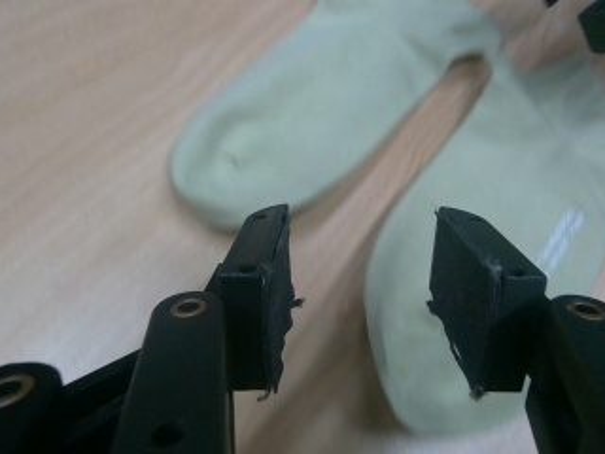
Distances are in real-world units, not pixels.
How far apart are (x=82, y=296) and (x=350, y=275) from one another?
0.299 feet

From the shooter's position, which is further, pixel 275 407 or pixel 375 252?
pixel 375 252

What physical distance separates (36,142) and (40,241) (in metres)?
0.045

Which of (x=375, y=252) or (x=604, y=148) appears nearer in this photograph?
(x=375, y=252)

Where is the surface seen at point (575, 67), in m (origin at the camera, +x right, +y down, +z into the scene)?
(0.142, -0.083, 0.204)

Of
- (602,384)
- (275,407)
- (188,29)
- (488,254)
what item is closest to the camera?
(602,384)

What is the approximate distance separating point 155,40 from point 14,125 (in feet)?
0.237

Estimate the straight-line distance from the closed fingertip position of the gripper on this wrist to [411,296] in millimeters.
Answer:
41

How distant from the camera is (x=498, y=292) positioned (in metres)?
0.071

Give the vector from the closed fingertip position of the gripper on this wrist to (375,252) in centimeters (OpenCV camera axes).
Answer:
(1.1, 0.2, 3.8)

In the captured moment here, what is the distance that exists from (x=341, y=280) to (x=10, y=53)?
17.9cm

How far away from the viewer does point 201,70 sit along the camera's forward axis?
0.627ft

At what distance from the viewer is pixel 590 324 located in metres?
0.063

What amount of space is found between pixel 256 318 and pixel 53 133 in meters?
0.143

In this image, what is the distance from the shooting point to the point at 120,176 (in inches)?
6.41

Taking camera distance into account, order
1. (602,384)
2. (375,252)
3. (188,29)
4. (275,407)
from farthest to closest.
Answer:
1. (188,29)
2. (375,252)
3. (275,407)
4. (602,384)

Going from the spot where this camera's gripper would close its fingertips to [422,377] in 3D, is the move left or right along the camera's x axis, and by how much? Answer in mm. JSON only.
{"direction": "right", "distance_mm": 23}

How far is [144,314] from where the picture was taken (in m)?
0.138

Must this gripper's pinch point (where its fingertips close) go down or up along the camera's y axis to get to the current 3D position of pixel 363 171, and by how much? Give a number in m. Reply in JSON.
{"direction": "up", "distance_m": 0.031}

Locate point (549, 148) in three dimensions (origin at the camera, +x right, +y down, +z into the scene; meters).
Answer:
(0.110, -0.035, 0.177)

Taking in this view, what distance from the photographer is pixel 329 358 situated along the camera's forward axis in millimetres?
134

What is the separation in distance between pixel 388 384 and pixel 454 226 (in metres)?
0.063

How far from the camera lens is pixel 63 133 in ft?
0.561

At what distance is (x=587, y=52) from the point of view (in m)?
0.212

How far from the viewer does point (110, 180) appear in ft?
0.530

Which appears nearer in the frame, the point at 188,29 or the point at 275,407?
the point at 275,407

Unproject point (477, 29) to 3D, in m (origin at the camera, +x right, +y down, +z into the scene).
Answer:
(0.094, -0.106, 0.215)
